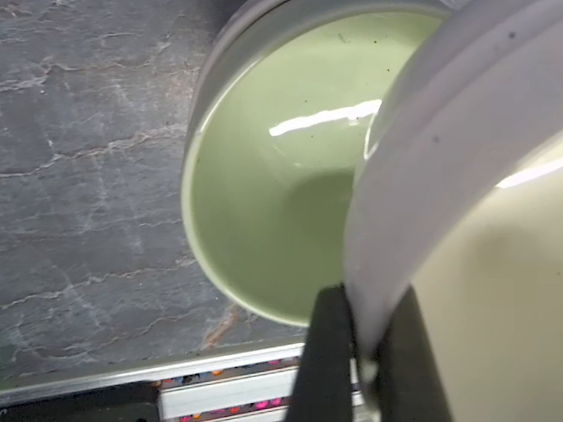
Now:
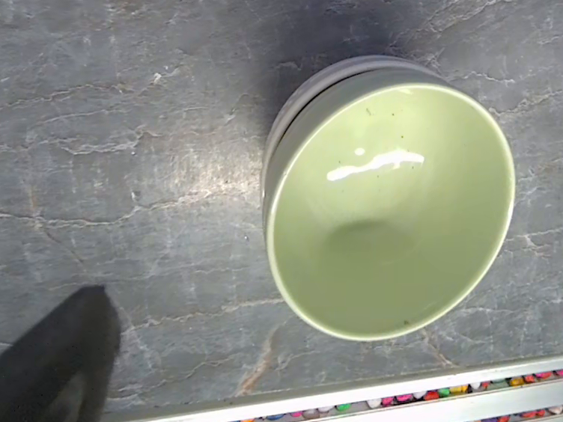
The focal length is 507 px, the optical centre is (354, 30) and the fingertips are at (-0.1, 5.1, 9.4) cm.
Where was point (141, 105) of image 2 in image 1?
[44, 31]
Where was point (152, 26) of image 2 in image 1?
out of view
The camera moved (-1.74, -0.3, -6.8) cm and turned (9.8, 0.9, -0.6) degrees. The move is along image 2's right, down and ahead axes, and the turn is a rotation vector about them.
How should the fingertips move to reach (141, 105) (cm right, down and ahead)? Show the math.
Same point in image 1: (44, 31)
Lens distortion: small
Without the rotation = (44, 31) rotated by (-9.8, -0.9, 0.6) degrees = (28, 116)
Disparity in x = 28 - 141 = -113 px
Pixels from centre = 28 - 354 = -326 px
Depth = (focal length * move right - pixels from centre * move ahead) / disparity = (507 * (-1.74) - (-326) * (-6.8)) / (-113) = (-882.18 - 2216.8) / (-113) = -3098.98 / (-113) = 27.4 cm
Right of the camera: about -11.5 cm
Down from the camera: about 3.8 cm
Offset = (right, down, depth) - fingertips = (-11.5, 3.8, 27.4) - (-0.1, 5.1, 9.4) = (-11.4, -1.3, 18.0) cm
If I closed now, would that point be between the fingertips? no
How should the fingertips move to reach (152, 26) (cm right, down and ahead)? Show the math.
Same point in image 1: out of view, so can't triangulate
Estimated depth: about 26.9 cm
Right of the camera = (x - centre x) * depth / focal length = (152 - 354) * 26.9 / 507 = -10.7 cm
Down from the camera = (y - centre y) * depth / focal length = (26 - 30) * 26.9 / 507 = -0.2 cm
Offset = (right, down, depth) - fingertips = (-10.7, -0.2, 26.9) - (-0.1, 5.1, 9.4) = (-10.6, -5.3, 17.5) cm
If I closed now, would that point be between the fingertips? no
